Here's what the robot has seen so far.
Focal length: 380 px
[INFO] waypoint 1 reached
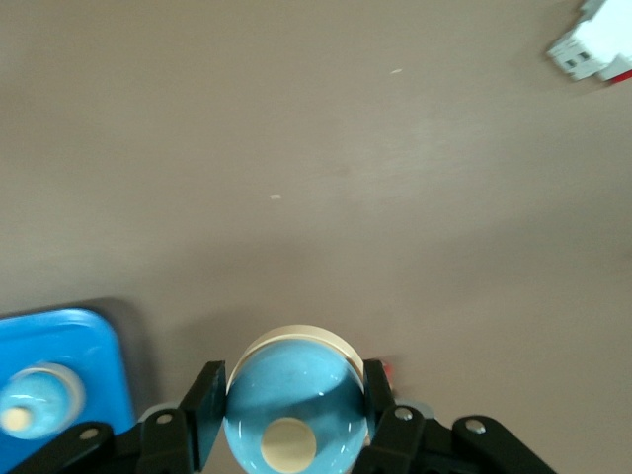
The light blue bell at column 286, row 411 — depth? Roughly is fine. about 5 inches
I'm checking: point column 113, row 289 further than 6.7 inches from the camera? yes
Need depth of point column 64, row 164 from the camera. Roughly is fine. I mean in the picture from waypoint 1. about 14 inches
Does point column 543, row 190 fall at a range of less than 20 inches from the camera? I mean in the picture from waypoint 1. yes
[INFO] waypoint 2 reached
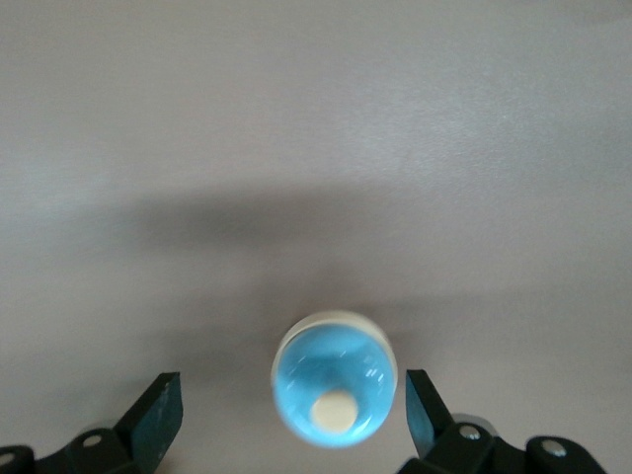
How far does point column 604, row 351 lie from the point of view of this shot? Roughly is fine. about 8 inches
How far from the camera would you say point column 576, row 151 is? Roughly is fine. about 7 inches
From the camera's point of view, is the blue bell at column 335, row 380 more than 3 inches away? yes
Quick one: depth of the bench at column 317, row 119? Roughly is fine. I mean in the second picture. about 7 inches
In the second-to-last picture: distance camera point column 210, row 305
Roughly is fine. about 15 inches
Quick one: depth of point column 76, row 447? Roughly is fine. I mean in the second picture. about 4 inches
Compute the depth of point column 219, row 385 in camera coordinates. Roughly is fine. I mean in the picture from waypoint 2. about 8 inches
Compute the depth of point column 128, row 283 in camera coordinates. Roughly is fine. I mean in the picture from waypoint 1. about 14 inches
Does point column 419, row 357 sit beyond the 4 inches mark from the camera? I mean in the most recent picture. yes
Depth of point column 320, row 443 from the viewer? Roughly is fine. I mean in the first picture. about 5 inches
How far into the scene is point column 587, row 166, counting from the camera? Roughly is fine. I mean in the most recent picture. about 7 inches
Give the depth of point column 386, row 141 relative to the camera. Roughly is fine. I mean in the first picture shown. about 15 inches
